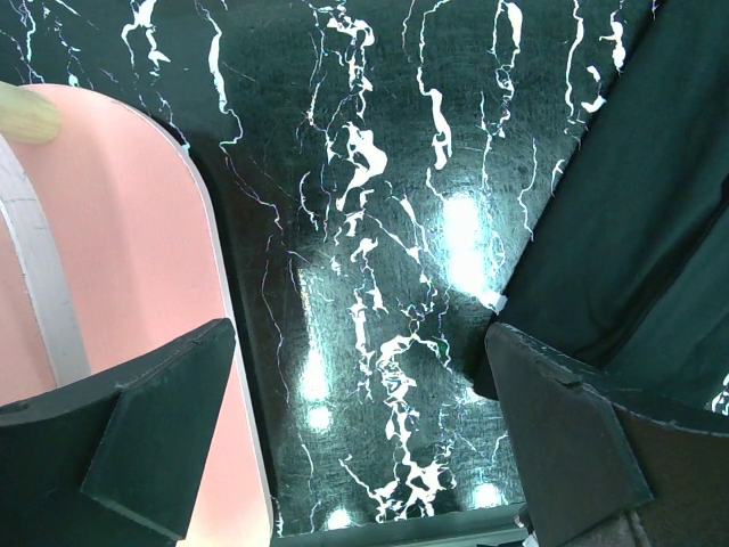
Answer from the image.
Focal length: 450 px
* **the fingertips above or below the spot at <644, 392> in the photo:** above
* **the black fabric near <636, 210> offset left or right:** 194 mm to the right
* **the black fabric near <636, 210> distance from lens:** 314 mm
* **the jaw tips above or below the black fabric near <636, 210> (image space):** below
